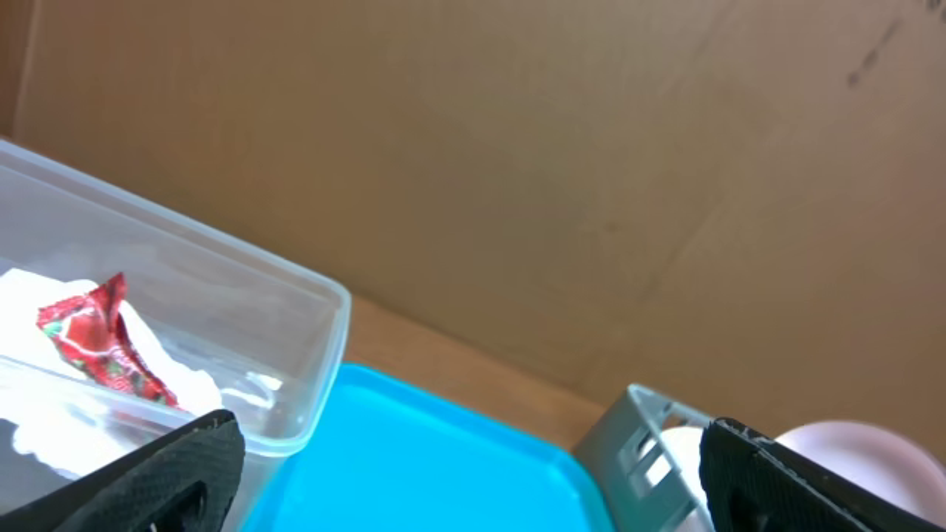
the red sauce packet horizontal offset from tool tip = Left 24.0 centimetres
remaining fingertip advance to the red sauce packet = 17.4 centimetres
